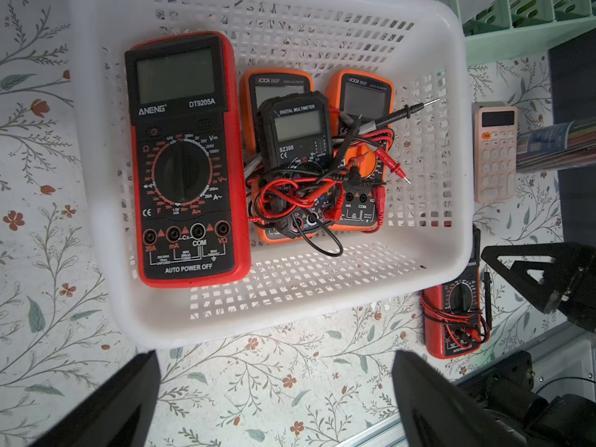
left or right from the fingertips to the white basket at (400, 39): right
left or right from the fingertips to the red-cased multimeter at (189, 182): left
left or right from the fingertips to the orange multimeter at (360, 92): right
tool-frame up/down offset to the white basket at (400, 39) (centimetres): up by 13.2
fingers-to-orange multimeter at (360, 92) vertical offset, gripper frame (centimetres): up by 8.4
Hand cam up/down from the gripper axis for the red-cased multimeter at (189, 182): up
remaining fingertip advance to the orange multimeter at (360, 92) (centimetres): 26.4
